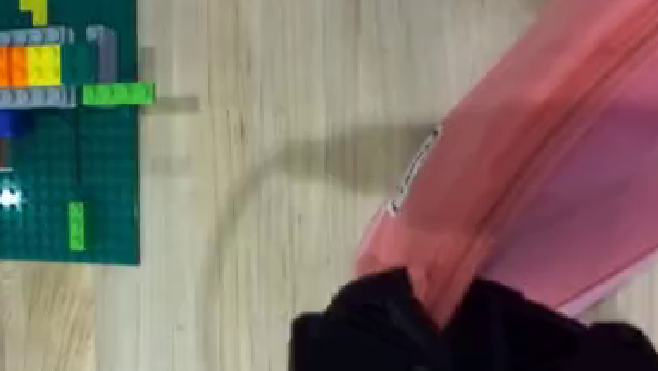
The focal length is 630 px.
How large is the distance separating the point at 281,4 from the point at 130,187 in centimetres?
11.3

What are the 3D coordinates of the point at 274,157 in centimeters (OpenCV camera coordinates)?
(-2.5, -1.2, 29.1)

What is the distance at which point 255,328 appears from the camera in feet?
0.958

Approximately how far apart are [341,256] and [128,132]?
12.2 cm

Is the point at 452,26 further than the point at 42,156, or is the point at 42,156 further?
the point at 42,156

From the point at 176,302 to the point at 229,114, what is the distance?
0.096m

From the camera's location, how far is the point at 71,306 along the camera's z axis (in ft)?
1.038

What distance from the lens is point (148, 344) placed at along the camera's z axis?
306 millimetres

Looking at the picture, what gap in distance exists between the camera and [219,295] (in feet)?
0.973

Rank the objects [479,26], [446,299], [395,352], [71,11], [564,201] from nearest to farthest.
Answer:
[395,352], [446,299], [564,201], [479,26], [71,11]

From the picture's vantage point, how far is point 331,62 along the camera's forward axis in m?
0.285

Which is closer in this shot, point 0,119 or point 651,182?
point 651,182

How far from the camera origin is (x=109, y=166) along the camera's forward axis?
307mm

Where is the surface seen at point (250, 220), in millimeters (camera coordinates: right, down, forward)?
(-37, 16, 293)

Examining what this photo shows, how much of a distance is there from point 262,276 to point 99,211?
0.092 meters

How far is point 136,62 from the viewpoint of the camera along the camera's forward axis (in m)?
0.307

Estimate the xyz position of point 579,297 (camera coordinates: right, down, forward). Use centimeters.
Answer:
(9.3, 4.2, 24.0)

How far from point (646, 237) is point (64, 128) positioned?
264 mm

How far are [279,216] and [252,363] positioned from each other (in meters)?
0.072

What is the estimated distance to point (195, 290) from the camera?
0.300m

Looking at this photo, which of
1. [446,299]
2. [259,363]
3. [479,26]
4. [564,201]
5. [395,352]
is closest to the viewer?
[395,352]

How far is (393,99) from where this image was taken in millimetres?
278

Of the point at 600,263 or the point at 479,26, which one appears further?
the point at 479,26
